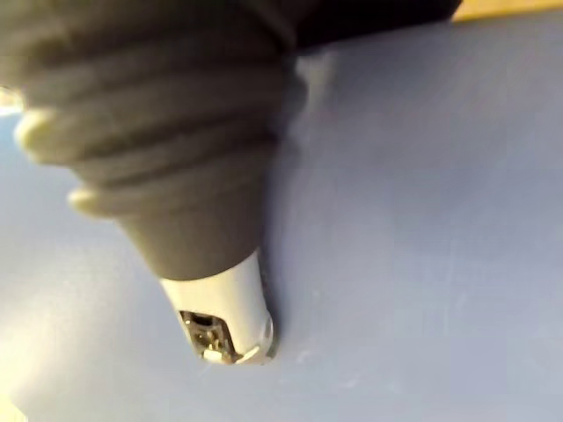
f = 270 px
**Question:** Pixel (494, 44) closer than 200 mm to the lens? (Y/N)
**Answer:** Y

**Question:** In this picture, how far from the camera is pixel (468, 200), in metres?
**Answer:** 0.115 m

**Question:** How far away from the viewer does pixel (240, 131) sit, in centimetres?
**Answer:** 7.9 cm

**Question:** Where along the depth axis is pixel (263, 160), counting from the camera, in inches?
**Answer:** 3.4 in

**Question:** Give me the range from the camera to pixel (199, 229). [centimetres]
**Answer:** 8.6 cm

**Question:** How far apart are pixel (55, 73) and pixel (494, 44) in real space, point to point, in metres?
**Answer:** 0.164 m

